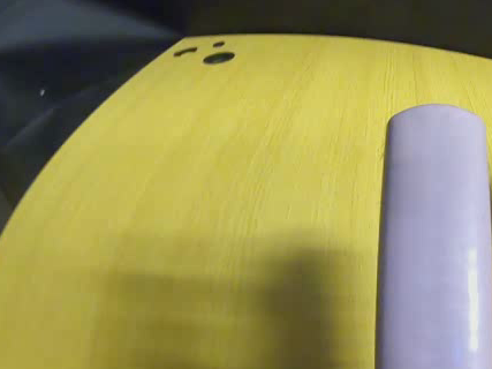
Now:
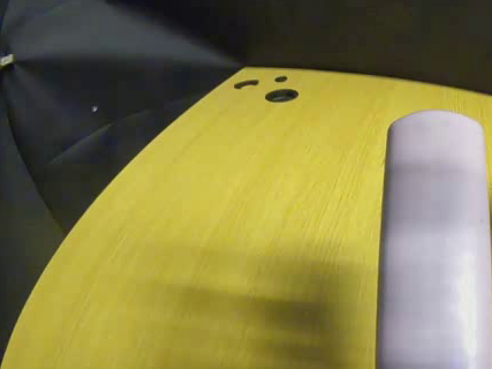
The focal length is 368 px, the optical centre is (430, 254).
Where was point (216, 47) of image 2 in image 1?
[157, 22]
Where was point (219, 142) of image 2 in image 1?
[161, 105]
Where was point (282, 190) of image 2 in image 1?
[219, 139]
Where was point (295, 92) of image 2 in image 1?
[232, 54]
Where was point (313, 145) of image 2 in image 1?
[249, 99]
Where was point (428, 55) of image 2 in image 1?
[359, 13]
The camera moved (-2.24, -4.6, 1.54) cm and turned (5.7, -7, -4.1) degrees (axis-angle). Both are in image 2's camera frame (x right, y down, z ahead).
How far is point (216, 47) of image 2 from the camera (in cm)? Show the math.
Match in image 1: (157, 22)
Lens distortion: too large to triangulate
Estimated depth ≈ 51.4 cm
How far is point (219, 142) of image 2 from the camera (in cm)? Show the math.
Match in image 1: (161, 105)
Lens distortion: too large to triangulate
Estimated depth ≈ 41.1 cm
